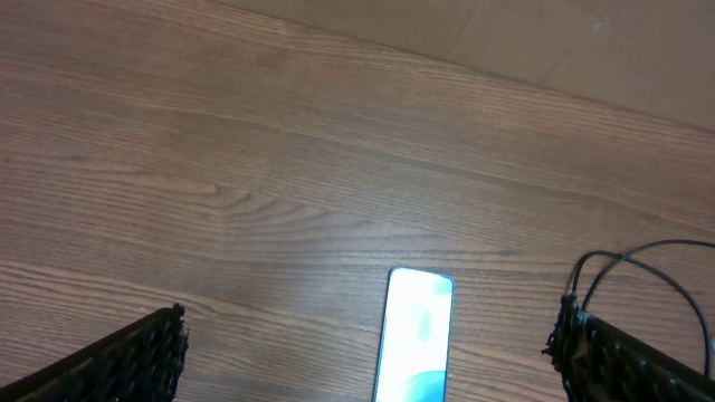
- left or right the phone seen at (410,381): right
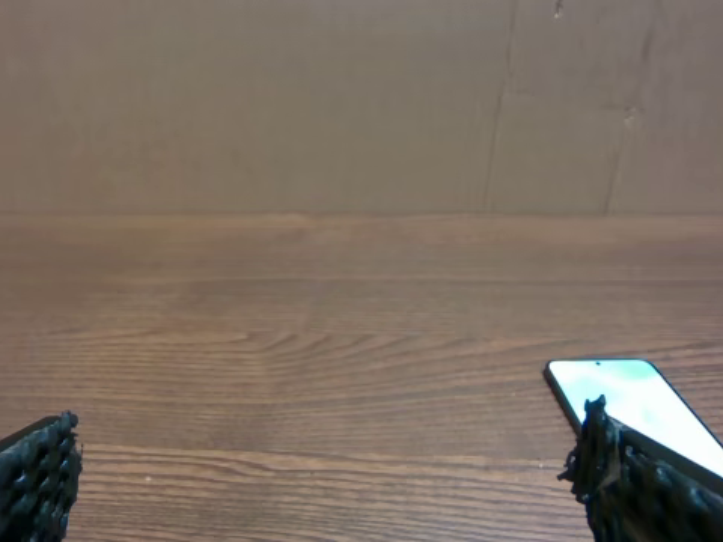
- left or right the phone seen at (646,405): right
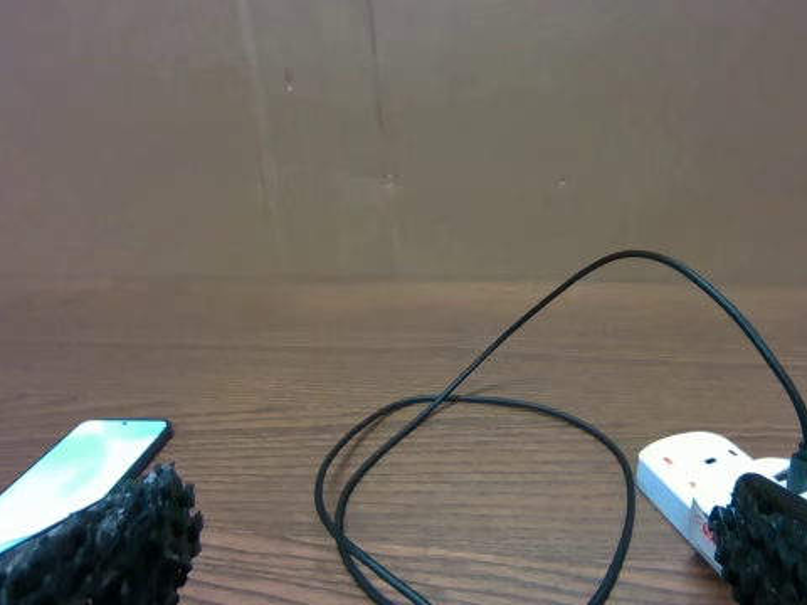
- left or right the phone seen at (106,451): left
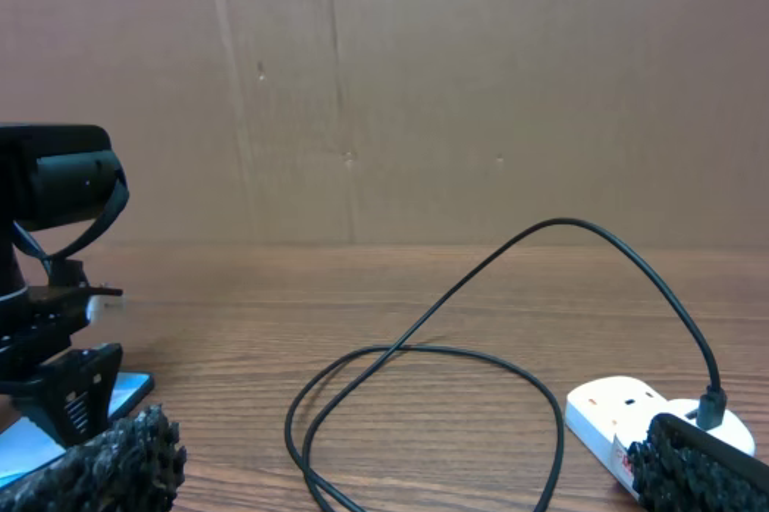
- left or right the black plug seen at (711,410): right
